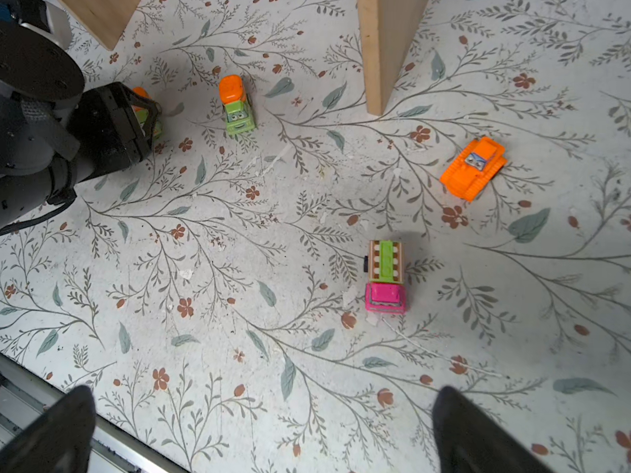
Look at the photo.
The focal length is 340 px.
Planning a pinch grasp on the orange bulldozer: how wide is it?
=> 2.9 cm
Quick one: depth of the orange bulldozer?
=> 25.8 cm
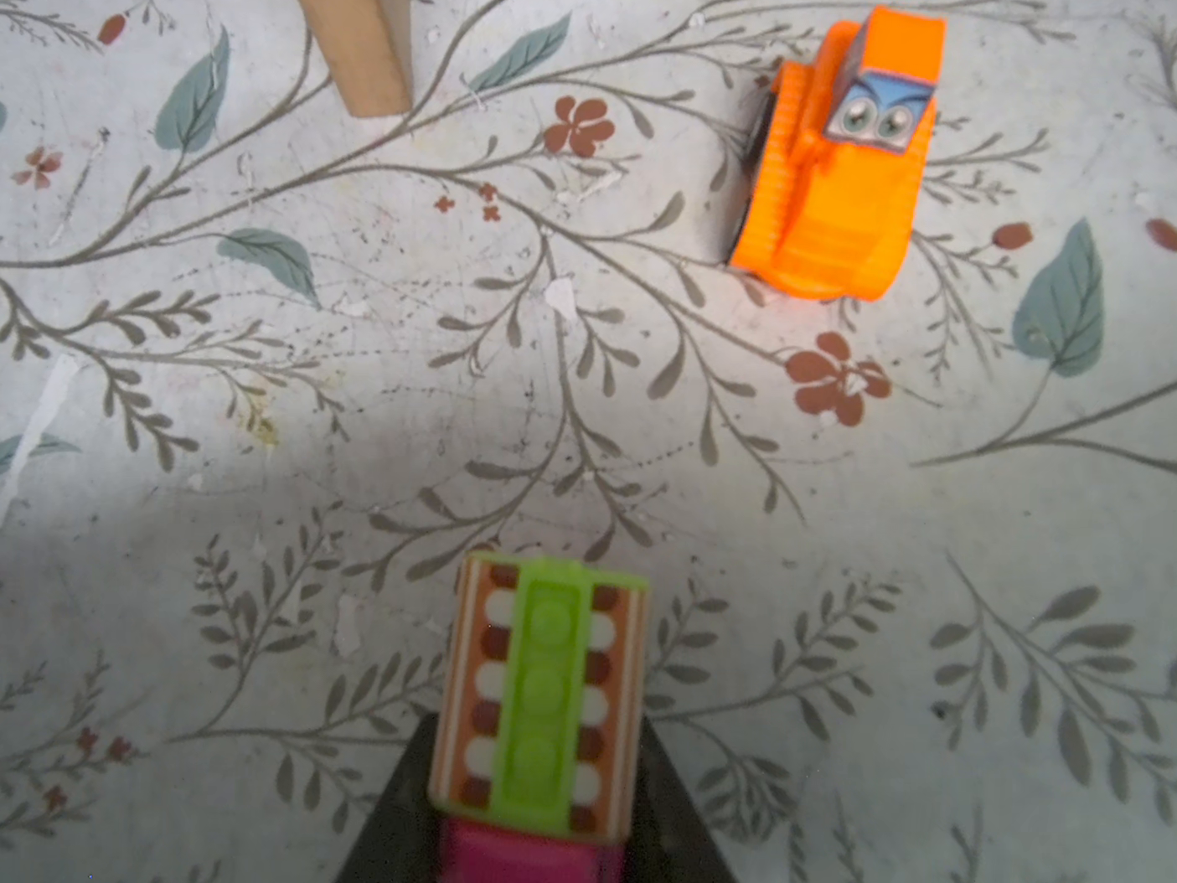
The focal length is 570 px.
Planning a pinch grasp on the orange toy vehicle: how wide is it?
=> 2.9 cm
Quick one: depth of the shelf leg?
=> 10.6 cm
